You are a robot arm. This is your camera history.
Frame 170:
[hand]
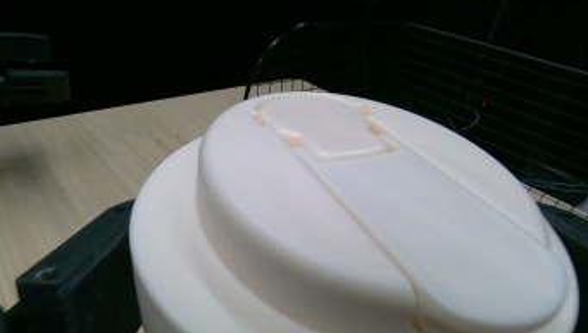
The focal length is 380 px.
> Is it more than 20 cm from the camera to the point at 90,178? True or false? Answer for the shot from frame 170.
True
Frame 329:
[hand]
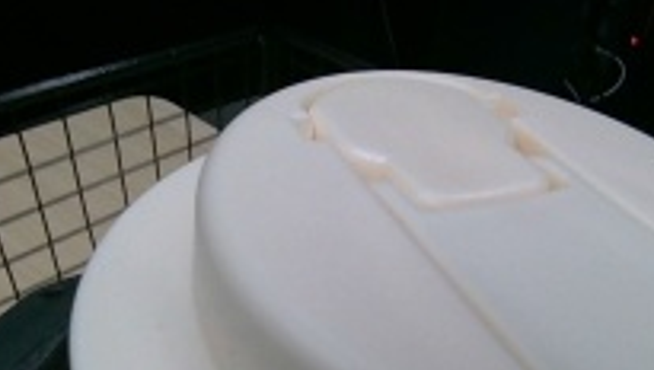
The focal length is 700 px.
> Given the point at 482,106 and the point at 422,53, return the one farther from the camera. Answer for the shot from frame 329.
The point at 422,53 is the farther one.
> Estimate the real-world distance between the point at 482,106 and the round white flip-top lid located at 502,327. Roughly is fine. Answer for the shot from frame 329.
4 cm or so.
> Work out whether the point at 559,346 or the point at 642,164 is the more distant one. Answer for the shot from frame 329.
the point at 642,164
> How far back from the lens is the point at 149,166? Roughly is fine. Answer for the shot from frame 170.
The depth is 40 cm.
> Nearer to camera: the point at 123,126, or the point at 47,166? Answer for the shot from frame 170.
The point at 47,166.
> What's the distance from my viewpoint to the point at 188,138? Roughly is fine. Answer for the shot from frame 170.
It's roughly 47 cm from the lens.
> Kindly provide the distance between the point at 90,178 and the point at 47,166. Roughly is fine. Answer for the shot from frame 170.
roughly 5 cm
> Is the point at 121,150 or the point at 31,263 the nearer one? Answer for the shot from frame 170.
The point at 31,263 is nearer the lens.
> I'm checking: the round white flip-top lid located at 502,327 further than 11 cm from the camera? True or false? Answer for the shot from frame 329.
False
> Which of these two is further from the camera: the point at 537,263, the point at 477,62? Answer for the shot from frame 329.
The point at 477,62 is the farther one.
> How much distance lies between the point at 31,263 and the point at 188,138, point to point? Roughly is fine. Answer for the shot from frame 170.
Somewhere around 23 cm.
